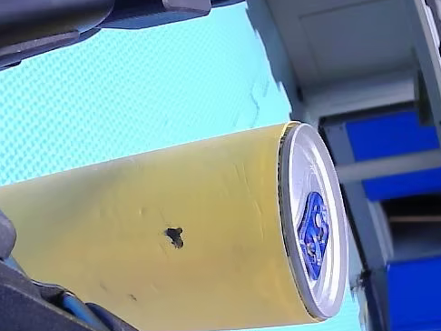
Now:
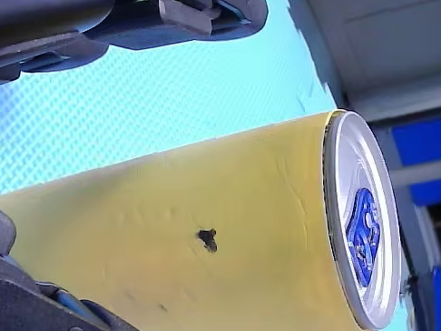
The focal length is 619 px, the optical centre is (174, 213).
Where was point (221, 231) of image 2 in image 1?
[187, 229]
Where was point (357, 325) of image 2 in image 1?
[308, 313]
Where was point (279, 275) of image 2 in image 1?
[238, 268]
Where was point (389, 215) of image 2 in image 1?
[338, 216]
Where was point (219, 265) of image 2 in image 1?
[185, 260]
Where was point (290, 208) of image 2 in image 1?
[249, 210]
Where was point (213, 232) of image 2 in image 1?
[180, 230]
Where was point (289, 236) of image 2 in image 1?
[247, 235]
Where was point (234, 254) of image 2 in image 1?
[198, 250]
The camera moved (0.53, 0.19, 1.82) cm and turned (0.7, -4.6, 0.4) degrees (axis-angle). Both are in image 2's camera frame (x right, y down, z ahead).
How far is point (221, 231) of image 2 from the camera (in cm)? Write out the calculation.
Match in image 1: (187, 229)
Lens distortion: small
Corrected for the turn = (187, 229) rotated by (-0.7, 4.6, -0.4) degrees = (237, 236)
Disparity in x = 237 − 221 = 16 px
Pixels from centre = 237 − 174 = 63 px
Depth = (focal length × move right − pixels from centre × move ahead) / disparity = (619 × 0.53 − 63 × 1.82) / 16 = (328.07 − 114.66) / 16 = 213.41 / 16 = 13.3 cm
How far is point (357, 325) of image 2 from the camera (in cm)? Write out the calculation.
Match in image 1: (308, 313)
Lens distortion: too large to triangulate
Estimated depth ≈ 13.3 cm
